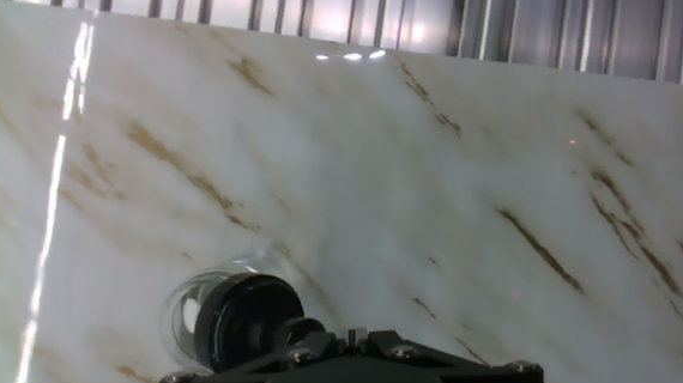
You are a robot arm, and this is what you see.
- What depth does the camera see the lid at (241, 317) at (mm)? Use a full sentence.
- The estimated depth of the lid at (241, 317) from the camera is 297 millimetres.
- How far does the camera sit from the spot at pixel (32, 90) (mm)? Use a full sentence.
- The spot at pixel (32, 90) sits 442 millimetres from the camera.
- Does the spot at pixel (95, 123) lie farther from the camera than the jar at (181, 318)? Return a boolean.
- True
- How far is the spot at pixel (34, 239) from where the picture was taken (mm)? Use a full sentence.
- The spot at pixel (34, 239) appears at a camera distance of 441 millimetres.
